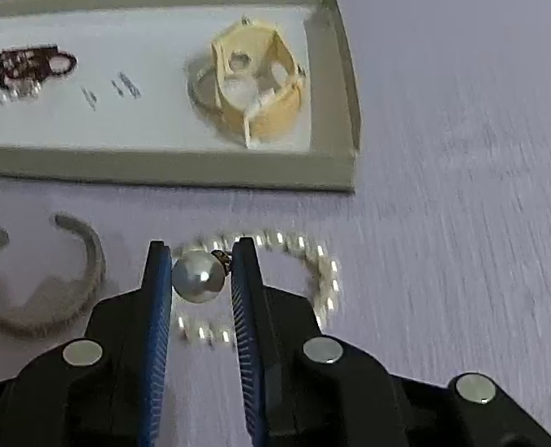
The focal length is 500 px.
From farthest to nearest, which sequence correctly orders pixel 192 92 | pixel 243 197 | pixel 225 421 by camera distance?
pixel 192 92 → pixel 243 197 → pixel 225 421

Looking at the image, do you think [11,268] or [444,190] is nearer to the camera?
[11,268]

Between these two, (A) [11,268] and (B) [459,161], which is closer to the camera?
(A) [11,268]

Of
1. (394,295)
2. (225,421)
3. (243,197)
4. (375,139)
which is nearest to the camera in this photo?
(225,421)

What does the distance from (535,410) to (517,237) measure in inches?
3.51

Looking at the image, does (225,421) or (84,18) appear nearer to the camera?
(225,421)

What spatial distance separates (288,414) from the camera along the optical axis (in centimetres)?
7.1

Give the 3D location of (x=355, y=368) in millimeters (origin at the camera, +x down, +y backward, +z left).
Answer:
(23, -76, -13)

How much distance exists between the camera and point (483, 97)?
0.991 ft

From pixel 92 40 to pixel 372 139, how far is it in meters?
0.228

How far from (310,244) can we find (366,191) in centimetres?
4.8

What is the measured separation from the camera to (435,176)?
10.05 inches

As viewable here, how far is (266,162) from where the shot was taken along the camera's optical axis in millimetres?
230

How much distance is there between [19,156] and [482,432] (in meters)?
0.242

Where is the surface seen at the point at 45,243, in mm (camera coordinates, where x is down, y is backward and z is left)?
(13, -224, 109)

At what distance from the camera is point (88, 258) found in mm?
219

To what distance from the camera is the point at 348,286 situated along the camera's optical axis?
0.696 ft

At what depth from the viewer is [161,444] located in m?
0.166

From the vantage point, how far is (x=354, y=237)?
230 mm

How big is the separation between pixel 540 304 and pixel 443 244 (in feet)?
0.182

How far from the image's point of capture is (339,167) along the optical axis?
23.0cm

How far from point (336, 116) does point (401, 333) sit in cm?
13.3

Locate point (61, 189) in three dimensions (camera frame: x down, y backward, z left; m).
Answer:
(-0.016, -0.247, 0.112)
